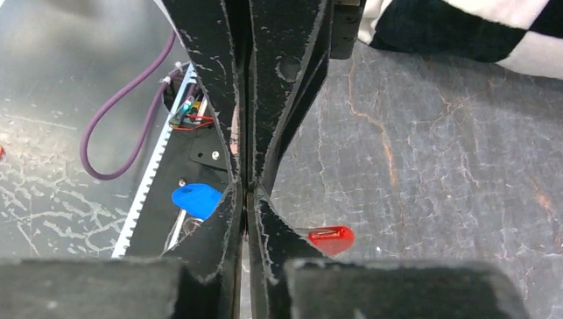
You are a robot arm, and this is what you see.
whether the spot at pixel 111,121 is farther from the viewer than the spot at pixel 290,96
Yes.
Does the spot at pixel 484,314 lie beyond 2 centimetres of the camera?
Yes.
Tell me: the spot at pixel 348,73 or the spot at pixel 55,197, which is nearer the camera?
The spot at pixel 55,197.
